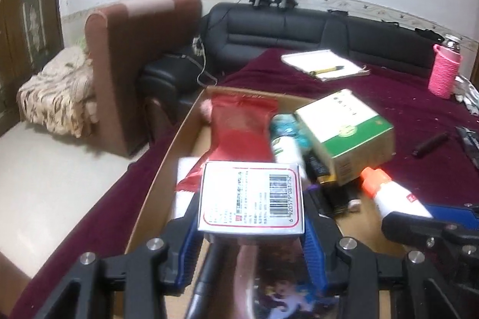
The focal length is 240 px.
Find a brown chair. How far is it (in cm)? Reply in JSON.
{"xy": [129, 62], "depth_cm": 113.7}
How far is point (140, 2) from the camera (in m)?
1.084
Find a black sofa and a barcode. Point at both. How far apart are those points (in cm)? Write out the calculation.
Black sofa: pixel (291, 31), depth ~ 140.2 cm
Barcode: pixel (279, 196), depth ~ 10.0 cm
Gap across the image ~ 74.3 cm
Depth gap = 140.2 - 10.0 = 130.2 cm
Total distance = sqrt(gap across the image**2 + depth gap**2) = sqrt(74.3**2 + 130.2**2) = 149.9 cm
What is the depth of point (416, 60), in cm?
128.7
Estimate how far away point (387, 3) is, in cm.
132.8
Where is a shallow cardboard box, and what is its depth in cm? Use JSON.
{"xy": [163, 171], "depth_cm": 19.9}
